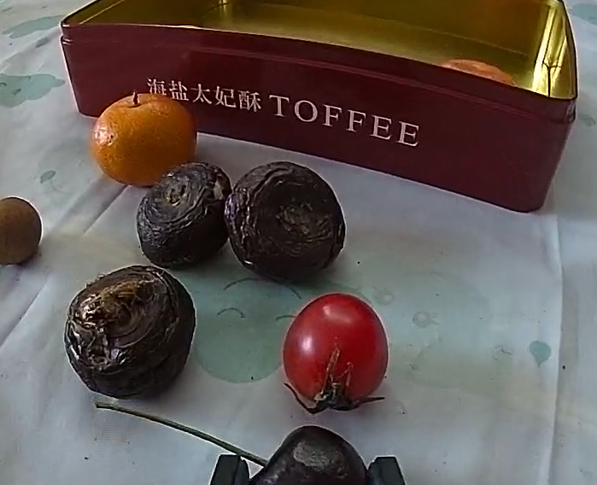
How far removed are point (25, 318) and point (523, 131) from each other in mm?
185

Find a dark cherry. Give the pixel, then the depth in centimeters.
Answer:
(310, 483), 10.1 centimeters

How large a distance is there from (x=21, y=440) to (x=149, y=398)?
41mm

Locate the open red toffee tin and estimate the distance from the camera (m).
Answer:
(310, 136), 0.216 m

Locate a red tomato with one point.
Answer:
[336, 345]

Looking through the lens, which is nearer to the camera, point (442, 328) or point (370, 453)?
point (370, 453)

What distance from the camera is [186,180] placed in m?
0.171

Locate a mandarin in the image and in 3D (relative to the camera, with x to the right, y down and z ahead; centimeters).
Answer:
(143, 140), at (-5.7, -3.9, 18.8)

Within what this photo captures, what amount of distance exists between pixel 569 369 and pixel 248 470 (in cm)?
10.2

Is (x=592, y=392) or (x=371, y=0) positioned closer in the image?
(x=592, y=392)

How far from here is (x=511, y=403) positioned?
13.6 cm

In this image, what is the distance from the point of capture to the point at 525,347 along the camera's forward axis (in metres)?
0.149

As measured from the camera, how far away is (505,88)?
0.556 ft

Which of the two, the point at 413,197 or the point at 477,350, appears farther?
the point at 413,197

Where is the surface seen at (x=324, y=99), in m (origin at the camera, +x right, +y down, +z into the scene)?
(0.010, -0.057, 0.201)

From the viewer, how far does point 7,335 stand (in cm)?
15.3

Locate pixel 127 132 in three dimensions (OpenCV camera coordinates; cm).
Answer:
(-6.3, -4.3, 18.7)

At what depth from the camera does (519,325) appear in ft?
0.510

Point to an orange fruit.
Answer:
(477, 70)

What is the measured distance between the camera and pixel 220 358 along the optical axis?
148 mm

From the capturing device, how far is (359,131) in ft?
0.672

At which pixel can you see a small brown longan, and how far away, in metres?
(8, 230), 0.166 metres
